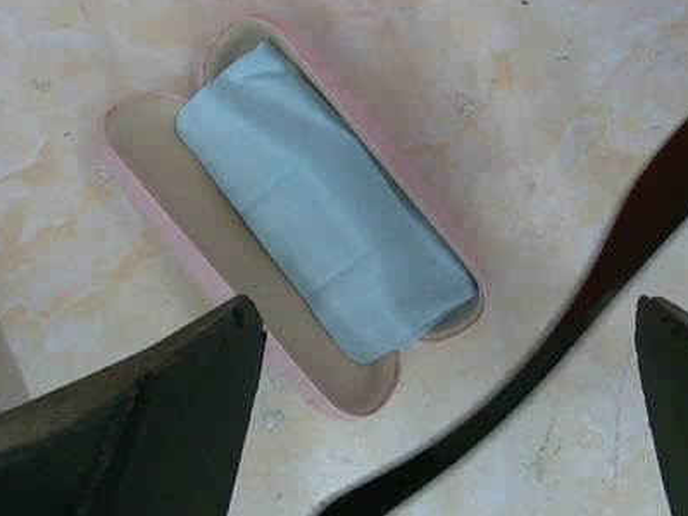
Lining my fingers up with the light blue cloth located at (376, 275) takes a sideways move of 3.2 cm to the left.
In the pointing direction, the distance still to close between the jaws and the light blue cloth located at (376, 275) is 9.5 cm.
